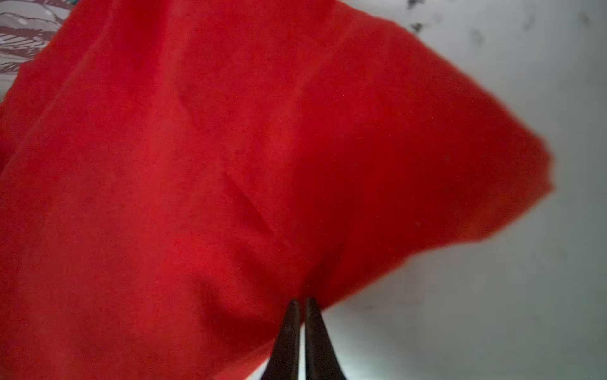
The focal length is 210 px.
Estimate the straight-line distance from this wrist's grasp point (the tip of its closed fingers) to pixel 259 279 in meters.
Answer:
0.024

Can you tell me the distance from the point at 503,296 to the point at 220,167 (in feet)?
0.435

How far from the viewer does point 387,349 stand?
95 millimetres

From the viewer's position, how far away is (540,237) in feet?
0.262

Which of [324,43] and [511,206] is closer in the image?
[511,206]

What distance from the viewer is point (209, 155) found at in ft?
0.369

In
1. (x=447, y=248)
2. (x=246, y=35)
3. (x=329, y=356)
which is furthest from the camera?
(x=246, y=35)

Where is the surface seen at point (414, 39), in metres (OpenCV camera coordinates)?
(0.054, -0.066, 0.102)

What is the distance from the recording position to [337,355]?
0.102 metres

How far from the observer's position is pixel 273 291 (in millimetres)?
104

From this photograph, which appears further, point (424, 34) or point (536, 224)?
point (424, 34)

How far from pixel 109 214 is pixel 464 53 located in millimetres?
206

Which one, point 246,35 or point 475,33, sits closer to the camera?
point 475,33

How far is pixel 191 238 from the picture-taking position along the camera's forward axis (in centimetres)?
11.0

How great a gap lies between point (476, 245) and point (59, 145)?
0.249 metres

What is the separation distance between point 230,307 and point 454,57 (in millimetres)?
154

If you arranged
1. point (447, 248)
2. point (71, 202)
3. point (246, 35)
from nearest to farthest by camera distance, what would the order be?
point (447, 248) → point (246, 35) → point (71, 202)

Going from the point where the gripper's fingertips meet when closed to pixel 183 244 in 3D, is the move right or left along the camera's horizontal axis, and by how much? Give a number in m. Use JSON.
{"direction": "left", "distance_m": 0.060}

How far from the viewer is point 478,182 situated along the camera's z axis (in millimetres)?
87

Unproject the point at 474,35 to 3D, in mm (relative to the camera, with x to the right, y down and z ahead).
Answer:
(77, -64, 96)

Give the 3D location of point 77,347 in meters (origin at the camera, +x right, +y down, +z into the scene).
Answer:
(-0.126, 0.084, 0.119)

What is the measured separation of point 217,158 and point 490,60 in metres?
0.132

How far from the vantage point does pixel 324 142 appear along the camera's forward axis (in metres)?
0.101

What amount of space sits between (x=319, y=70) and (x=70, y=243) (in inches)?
7.04

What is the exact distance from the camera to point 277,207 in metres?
0.105

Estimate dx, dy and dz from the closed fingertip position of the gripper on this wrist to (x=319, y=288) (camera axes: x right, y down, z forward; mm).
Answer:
(9, -5, 7)

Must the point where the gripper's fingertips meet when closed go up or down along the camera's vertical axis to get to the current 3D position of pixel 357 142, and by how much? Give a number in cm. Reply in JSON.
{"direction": "up", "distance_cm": 6.9}
